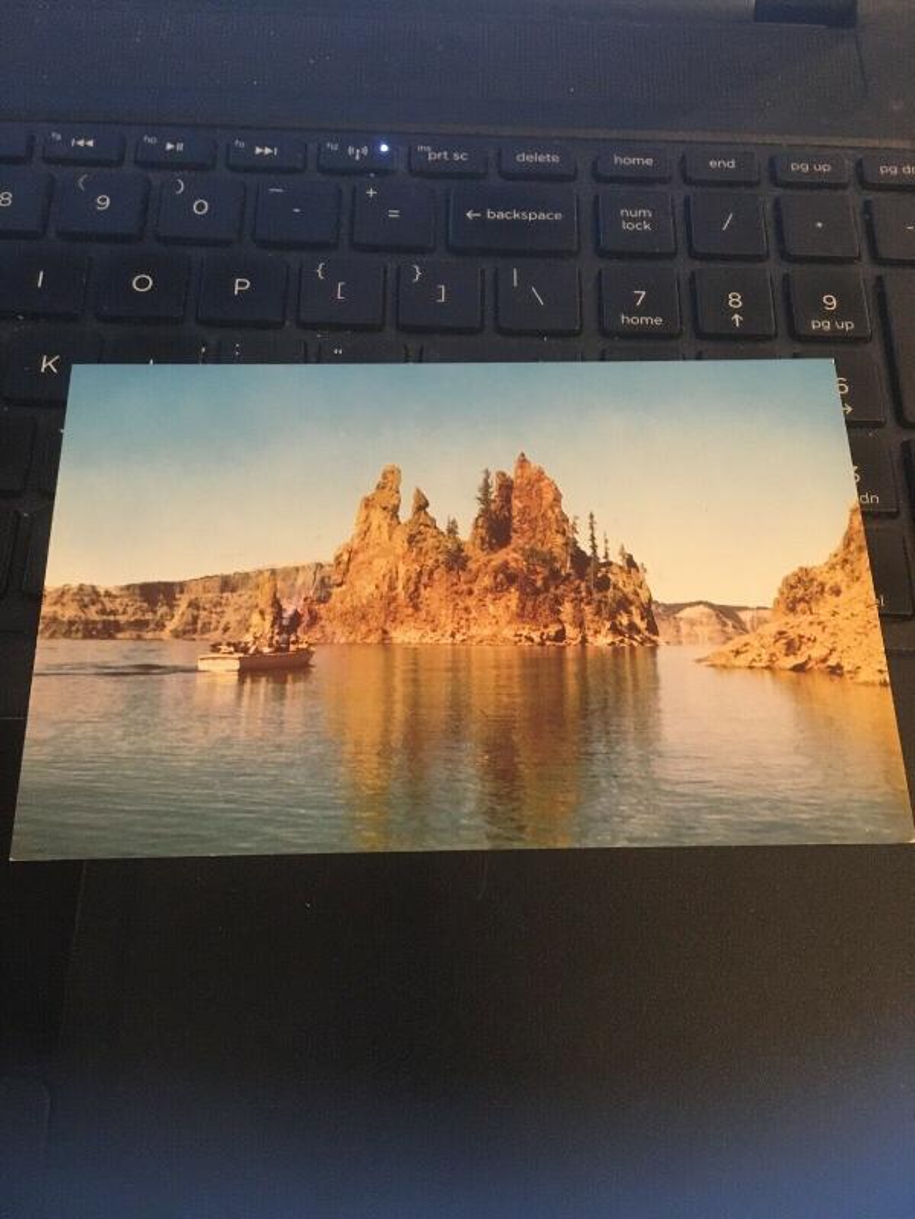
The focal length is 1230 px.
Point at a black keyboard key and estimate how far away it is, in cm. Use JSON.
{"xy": [499, 352], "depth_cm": 23.3}
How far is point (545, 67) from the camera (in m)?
0.254
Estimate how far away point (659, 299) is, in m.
0.235
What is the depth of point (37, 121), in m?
0.243
